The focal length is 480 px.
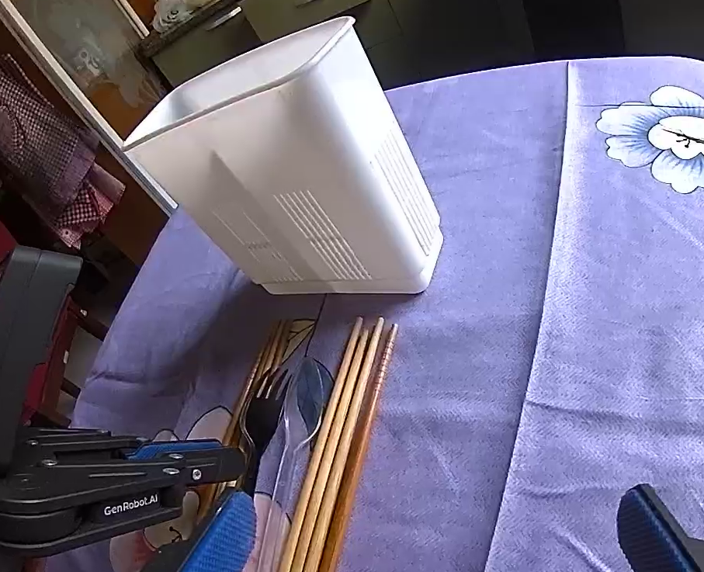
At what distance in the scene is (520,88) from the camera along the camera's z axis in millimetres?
401

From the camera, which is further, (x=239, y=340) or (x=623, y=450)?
(x=239, y=340)

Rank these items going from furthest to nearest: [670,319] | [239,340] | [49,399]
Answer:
[49,399]
[239,340]
[670,319]

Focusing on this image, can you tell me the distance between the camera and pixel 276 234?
0.286 metres

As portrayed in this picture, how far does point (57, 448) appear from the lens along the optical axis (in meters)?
0.192

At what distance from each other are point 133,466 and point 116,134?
1.325 m

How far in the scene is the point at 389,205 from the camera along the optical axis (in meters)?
0.246

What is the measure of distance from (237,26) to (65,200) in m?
0.866

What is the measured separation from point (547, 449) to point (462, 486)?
0.149 ft

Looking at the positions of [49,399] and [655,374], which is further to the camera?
[49,399]

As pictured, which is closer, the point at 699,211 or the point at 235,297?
the point at 699,211

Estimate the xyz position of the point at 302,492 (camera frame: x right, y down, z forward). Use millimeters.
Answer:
(-30, 112, 247)

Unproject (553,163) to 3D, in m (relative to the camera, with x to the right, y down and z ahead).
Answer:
(0.143, -0.094, 0.321)

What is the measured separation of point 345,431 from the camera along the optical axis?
0.846 ft

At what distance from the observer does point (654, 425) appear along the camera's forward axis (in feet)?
0.606

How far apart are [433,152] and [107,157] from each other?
1.243m

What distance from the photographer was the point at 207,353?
367 mm

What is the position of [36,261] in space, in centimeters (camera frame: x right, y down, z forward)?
(-11.2, -1.3, 14.3)

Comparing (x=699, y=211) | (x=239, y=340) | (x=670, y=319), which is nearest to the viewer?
(x=670, y=319)

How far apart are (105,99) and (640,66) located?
1448mm

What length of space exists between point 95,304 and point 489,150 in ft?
7.781

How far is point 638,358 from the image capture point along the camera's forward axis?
0.209 metres

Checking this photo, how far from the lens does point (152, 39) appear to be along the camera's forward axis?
63.71 inches
